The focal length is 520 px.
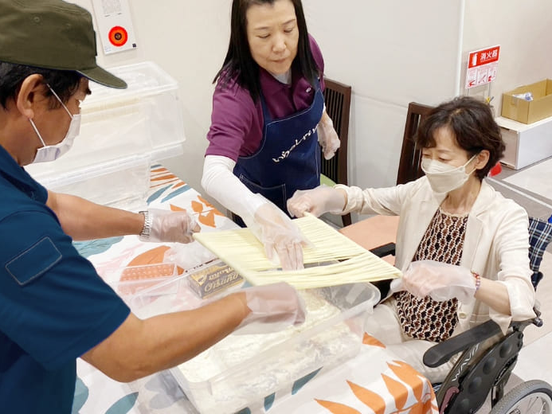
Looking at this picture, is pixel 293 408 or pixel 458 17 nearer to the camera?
pixel 293 408

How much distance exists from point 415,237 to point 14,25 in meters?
1.39

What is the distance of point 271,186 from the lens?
2149mm

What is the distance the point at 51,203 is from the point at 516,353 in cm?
146

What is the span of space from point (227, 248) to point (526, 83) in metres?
3.87

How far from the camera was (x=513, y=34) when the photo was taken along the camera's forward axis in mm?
4045

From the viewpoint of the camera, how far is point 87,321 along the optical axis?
0.83 m

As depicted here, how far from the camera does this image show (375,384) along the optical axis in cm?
123

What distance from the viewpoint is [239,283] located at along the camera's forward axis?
163 centimetres

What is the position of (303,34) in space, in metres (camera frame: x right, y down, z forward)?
(0.10, -0.62, 1.84)

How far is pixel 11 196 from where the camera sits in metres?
0.82

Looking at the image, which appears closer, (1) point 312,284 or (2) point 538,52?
(1) point 312,284

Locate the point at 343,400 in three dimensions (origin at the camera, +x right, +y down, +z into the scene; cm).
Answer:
(16, 45, 119)

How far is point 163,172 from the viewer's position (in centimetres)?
262

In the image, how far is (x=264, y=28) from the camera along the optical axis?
5.45ft

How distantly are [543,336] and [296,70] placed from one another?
1721 mm

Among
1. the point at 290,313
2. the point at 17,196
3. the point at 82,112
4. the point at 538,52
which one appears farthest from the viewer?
the point at 538,52

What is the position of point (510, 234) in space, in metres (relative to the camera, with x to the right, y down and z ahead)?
(0.72, 0.08, 1.58)

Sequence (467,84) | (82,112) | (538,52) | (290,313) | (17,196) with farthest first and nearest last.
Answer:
(538,52) > (467,84) > (82,112) > (290,313) > (17,196)

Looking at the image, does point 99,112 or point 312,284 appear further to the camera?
point 99,112

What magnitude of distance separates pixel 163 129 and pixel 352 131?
1.22 m

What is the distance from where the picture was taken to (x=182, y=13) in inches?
116

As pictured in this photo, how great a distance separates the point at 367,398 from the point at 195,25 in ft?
8.10
